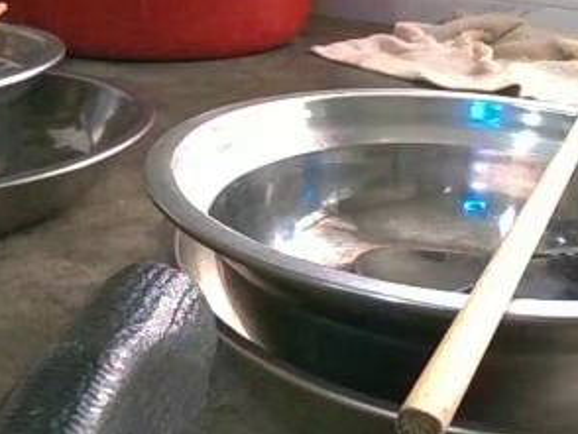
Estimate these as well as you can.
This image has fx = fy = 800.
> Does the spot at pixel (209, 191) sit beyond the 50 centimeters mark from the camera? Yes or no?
no
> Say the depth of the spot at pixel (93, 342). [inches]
~3.0 inches
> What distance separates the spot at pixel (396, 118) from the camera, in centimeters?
~25.3 centimeters
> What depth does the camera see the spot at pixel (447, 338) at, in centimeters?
~10.9 centimeters
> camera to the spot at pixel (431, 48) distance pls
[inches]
~22.5 inches
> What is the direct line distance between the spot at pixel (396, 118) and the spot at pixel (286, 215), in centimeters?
~5.4 centimeters
